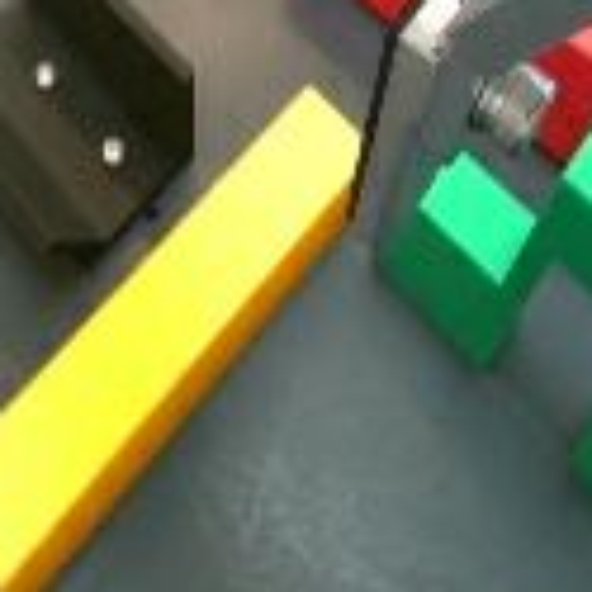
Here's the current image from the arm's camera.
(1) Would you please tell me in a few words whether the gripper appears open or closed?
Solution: It appears open.
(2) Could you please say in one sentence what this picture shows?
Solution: A close-up view of a grey surface with a long yellow bar running diagonally, a green notched block on the right, parts of red objects near the top right, and black and metallic hardware at the upper edges.
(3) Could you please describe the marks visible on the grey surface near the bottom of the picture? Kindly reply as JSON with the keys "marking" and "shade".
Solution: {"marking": "faint scuffs or scratches", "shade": "lighter grey"}
(4) Quick one: depth of the surface at column 513, row 423? Report lengths in inches. Roughly is fine.
Solution: 13 inches.
